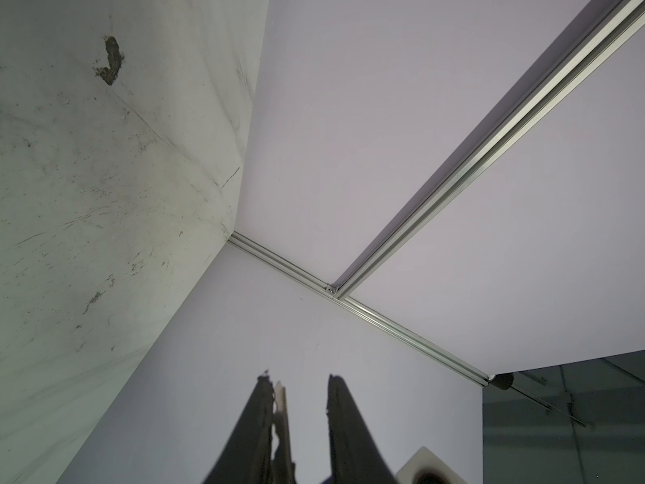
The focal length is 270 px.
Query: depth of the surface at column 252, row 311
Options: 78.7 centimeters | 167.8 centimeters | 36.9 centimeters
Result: 78.7 centimeters
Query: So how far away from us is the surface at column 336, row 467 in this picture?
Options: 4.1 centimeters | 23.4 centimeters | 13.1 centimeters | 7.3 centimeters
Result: 7.3 centimeters
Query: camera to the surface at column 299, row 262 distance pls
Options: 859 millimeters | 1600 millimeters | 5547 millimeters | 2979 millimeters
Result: 859 millimeters
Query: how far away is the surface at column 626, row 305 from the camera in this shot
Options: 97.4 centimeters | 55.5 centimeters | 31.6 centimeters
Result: 55.5 centimeters
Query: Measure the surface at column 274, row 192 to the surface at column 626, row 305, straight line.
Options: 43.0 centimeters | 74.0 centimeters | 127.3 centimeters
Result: 74.0 centimeters
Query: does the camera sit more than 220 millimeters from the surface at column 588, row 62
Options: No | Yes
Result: Yes
